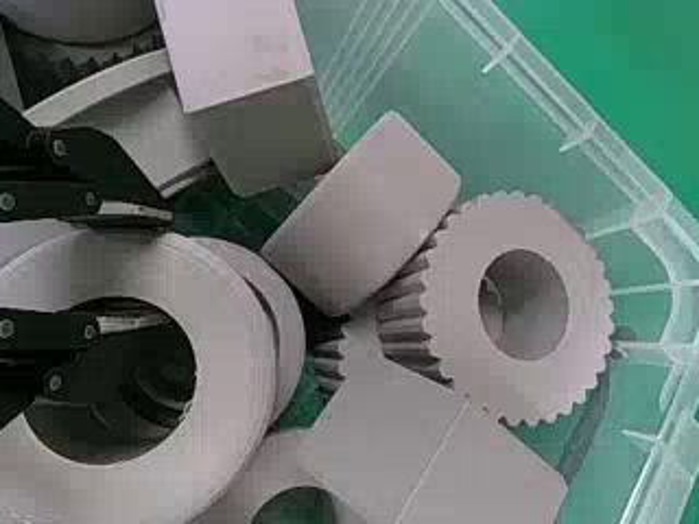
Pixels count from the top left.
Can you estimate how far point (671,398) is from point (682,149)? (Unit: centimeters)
34 centimeters
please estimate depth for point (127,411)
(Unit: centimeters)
20 centimeters
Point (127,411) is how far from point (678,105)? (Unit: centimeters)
51 centimeters
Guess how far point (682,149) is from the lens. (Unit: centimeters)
42 centimeters
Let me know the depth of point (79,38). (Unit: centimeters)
21 centimeters
